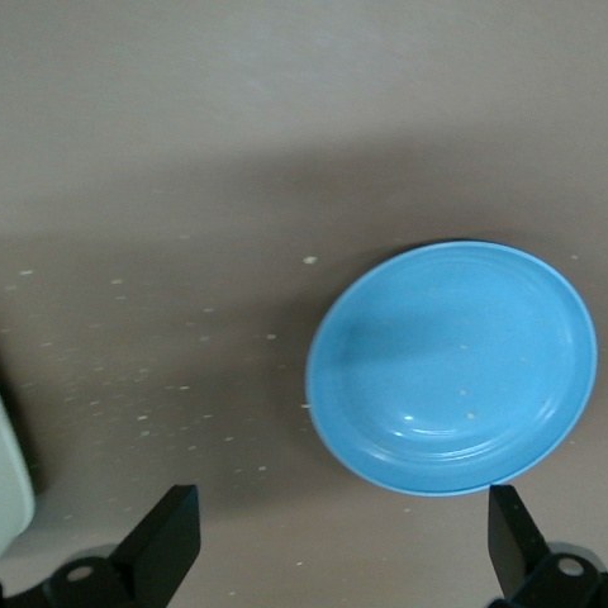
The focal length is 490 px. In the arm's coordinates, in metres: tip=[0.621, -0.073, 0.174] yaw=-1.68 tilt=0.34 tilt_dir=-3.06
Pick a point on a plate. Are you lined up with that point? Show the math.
Plate: at (452, 361)
Spot straight below the gripper: (342, 303)
Offset right in the picture: about 0.076 m
Offset up in the picture: about -0.055 m
Picture right, in the arm's axes = (cos(yaw), sin(yaw)) = (cos(-1.68), sin(-1.68)) = (-0.109, -0.994)
Picture up, in the arm's axes = (-sin(yaw), cos(yaw)) = (0.994, -0.109)
Move = offset right * picture right + offset up * picture up = 0.076 * (-0.109, -0.994) + (-0.055) * (0.994, -0.109) = (-0.063, -0.070) m
New position = tip + move = (0.621, -0.073) + (-0.063, -0.070) = (0.558, -0.143) m
Distance to move = sqrt((-0.063)^2 + (-0.070)^2) = 0.094 m
Lined up (within 0.02 m)? 0.094 >= 0.02, so no
